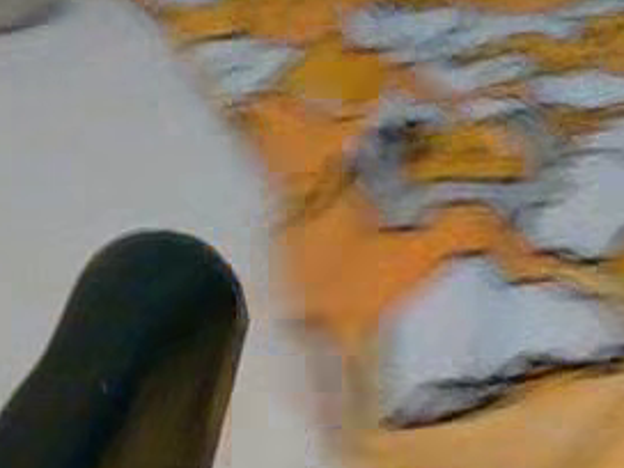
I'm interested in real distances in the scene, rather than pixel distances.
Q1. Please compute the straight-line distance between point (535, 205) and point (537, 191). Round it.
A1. I'd say 2 cm.

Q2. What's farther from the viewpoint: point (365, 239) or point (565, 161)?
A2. Point (565, 161) is farther.

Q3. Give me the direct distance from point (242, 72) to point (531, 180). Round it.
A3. Around 32 cm.

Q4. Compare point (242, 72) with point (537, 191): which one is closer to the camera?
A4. I'd say point (537, 191).

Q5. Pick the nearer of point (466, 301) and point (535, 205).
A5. Point (466, 301) is nearer the lens.

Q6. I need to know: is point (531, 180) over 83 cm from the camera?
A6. no

